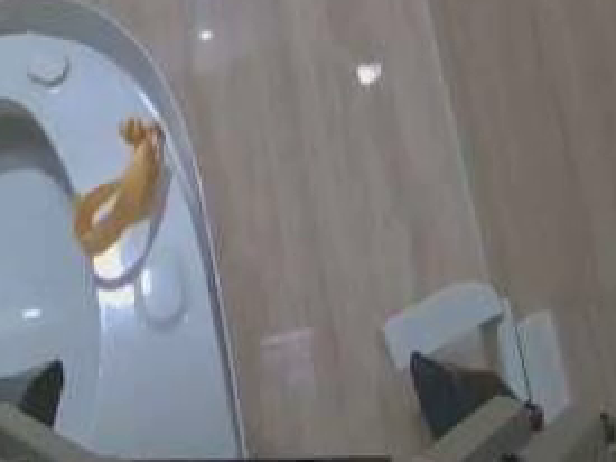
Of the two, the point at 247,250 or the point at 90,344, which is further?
the point at 247,250

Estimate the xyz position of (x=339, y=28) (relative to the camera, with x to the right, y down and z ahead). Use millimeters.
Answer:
(37, -200, 947)

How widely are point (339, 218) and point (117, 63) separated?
14.00 inches

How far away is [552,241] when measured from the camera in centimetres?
71.0

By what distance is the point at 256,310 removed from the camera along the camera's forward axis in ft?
2.838

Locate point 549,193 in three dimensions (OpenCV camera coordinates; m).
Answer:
(0.219, -0.027, 0.700)

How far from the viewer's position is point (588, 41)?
1.921 feet

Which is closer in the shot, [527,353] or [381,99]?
[527,353]

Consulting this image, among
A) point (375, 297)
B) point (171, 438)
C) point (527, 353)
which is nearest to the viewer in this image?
point (171, 438)

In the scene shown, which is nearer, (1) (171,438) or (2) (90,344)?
(1) (171,438)

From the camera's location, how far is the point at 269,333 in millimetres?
860

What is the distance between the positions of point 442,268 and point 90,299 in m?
0.451

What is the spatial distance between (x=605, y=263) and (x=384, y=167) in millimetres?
335

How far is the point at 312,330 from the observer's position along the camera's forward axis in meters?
0.862

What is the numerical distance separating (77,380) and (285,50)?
48.4cm

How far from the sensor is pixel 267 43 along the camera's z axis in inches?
36.94

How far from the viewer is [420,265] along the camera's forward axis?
0.882 metres

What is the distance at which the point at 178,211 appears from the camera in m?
0.525

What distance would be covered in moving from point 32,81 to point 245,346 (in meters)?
0.356

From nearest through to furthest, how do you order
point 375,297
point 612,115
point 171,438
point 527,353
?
point 171,438 → point 612,115 → point 527,353 → point 375,297

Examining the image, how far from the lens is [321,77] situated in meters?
0.931

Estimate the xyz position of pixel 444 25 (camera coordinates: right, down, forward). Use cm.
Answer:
(16.3, -19.0, 90.3)

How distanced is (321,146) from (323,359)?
199mm
